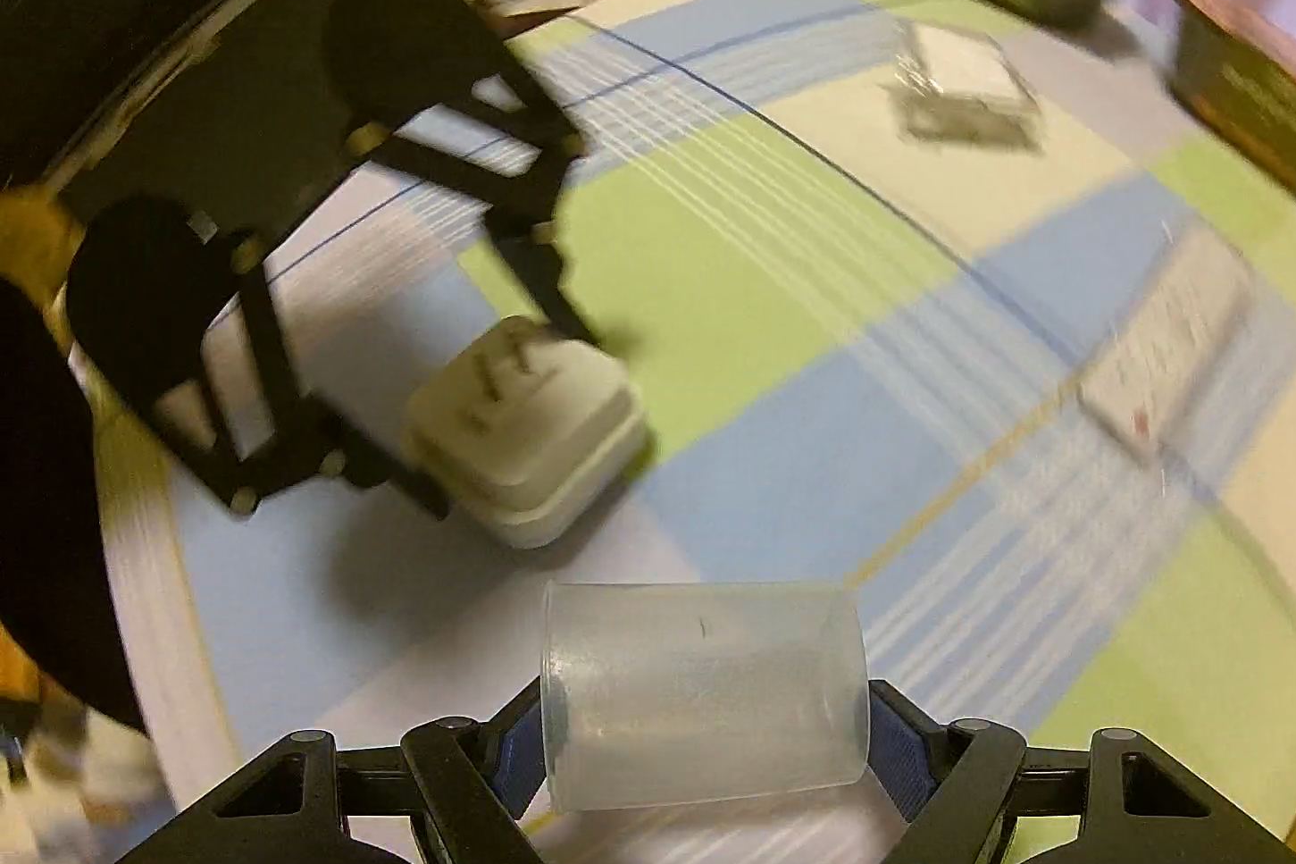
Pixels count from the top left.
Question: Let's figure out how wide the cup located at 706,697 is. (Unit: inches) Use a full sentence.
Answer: The width of the cup located at 706,697 is 1.7 inches.

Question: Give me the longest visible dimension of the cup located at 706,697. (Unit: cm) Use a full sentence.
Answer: The longest side of the cup located at 706,697 is approximately 6.0 centimetres.

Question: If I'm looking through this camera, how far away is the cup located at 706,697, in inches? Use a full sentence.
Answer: Relative to the camera, the cup located at 706,697 sits at a depth of 4.6 inches.

